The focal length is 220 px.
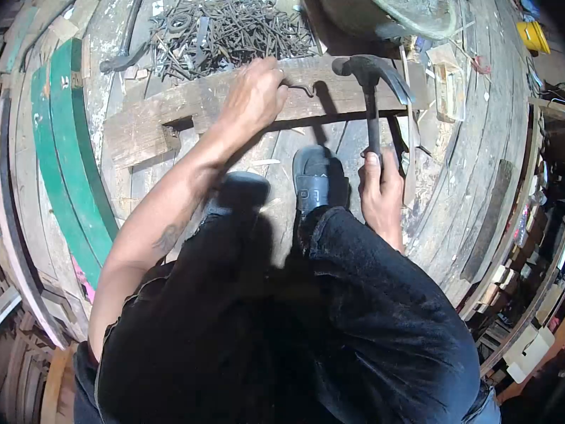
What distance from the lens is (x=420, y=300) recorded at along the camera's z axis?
6.93 inches

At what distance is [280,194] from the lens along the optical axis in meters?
0.504

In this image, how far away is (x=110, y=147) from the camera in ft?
1.046

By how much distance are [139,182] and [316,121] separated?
0.431 m

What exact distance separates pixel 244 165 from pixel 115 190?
342mm

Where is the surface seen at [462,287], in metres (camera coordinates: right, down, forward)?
(0.980, 0.392, 0.815)

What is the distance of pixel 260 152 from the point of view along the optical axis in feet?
1.515

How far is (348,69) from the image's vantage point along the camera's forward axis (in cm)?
23.5

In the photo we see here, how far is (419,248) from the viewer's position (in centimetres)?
64.3

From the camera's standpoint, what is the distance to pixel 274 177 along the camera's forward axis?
0.486 metres

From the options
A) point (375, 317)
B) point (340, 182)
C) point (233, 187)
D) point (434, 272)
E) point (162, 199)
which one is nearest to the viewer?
point (375, 317)

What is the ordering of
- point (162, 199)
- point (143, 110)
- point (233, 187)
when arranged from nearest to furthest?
point (162, 199)
point (143, 110)
point (233, 187)

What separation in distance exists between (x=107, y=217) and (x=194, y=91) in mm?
403

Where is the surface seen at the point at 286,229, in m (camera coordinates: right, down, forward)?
(0.010, 0.044, 0.542)

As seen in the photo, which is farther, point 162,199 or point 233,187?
point 233,187

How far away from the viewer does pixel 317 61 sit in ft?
1.048

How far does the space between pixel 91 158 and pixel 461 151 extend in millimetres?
1100

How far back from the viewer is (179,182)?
0.240 meters

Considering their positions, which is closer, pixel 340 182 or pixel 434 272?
pixel 340 182

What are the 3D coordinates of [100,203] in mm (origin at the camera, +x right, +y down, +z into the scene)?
(-472, -26, 417)

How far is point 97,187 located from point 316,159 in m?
0.548

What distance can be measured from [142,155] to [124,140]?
0.054 m
